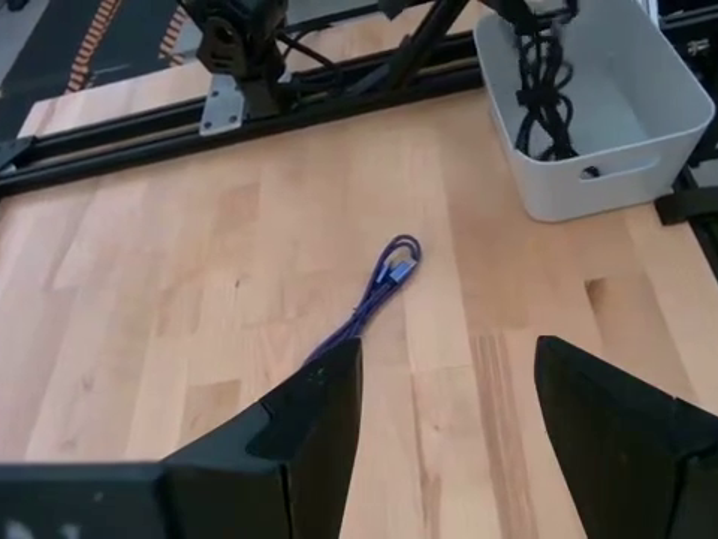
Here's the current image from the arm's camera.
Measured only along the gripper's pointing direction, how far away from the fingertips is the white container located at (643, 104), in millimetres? approx. 347 millimetres
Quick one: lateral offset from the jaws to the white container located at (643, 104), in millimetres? right 195 millimetres
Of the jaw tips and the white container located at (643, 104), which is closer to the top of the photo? the white container located at (643, 104)
